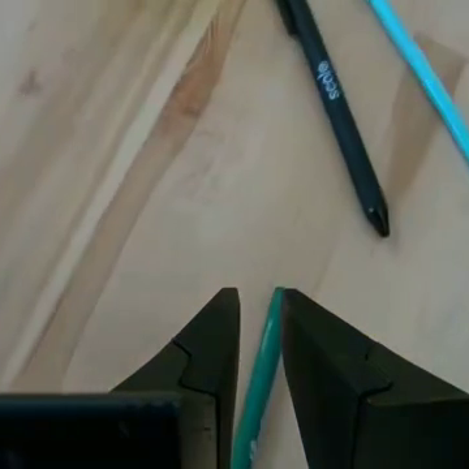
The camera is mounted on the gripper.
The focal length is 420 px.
(1) How far sideways must you move the gripper to be aligned with the black pen at pixel 340,111? (in metres) Positive means left.
Solution: -0.04
(2) from the fingertips, is the green pen at pixel 257,378 under 0.09 metres away
Yes or no?
Solution: yes
(3) What's the remaining forward stroke to the black pen at pixel 340,111? (in metres)
Solution: 0.10
